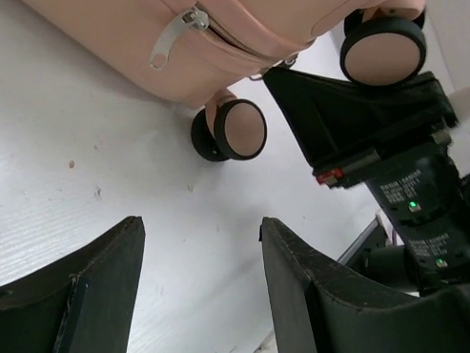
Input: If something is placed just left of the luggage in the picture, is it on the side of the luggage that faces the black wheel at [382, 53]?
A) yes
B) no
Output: B
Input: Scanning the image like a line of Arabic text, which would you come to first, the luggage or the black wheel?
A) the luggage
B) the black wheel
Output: B
